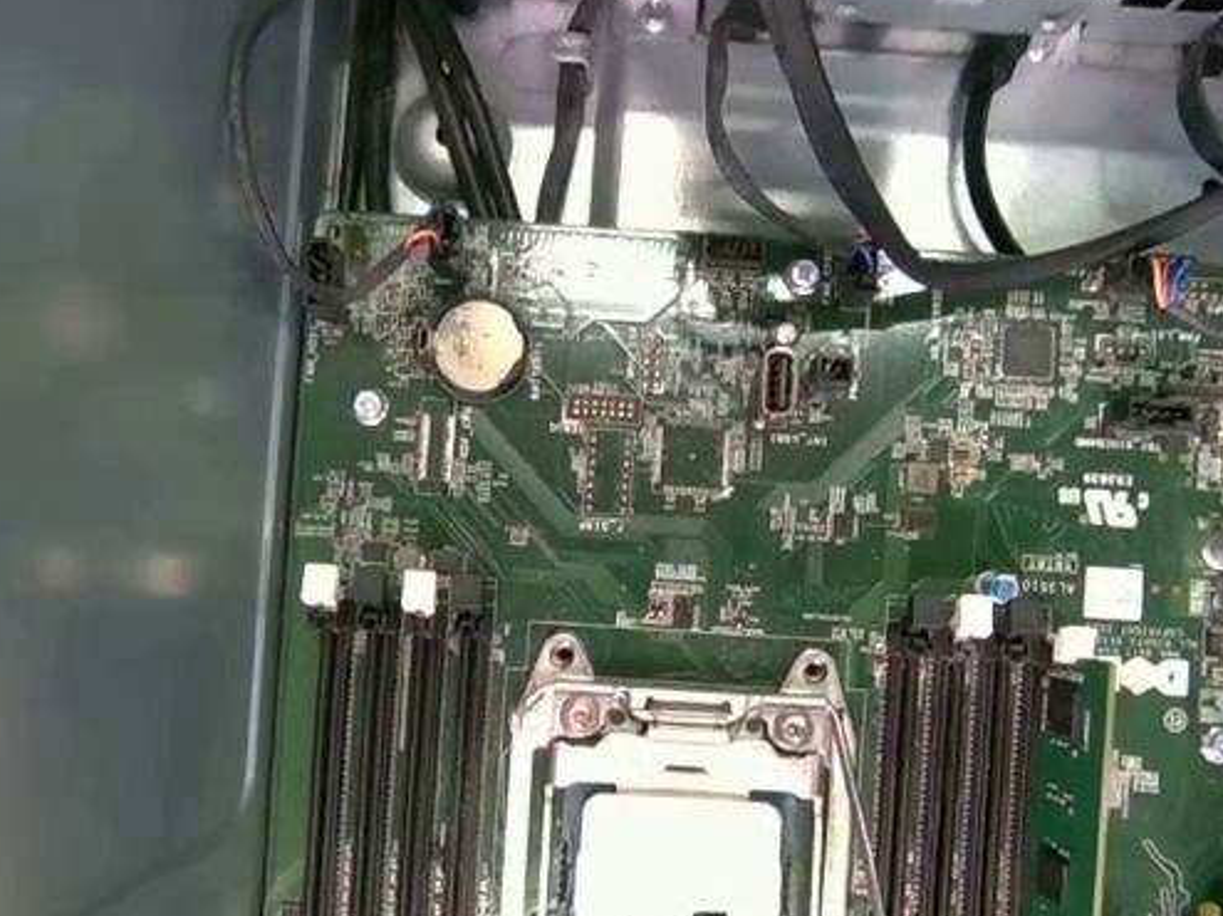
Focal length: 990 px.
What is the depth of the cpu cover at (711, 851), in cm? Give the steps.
Physical size ~ 8.1 cm
Endpoints: (503, 844), (874, 857)
Apparent size = sqrt((874 - 503)**2 + (857 - 844)**2) = 371 px
Distance from the camera = focal length * physical size / apparent size = 990 * 8.1 / 371 = 21.6 cm
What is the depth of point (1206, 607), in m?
0.219
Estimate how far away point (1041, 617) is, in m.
0.201
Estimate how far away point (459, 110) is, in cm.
22.9
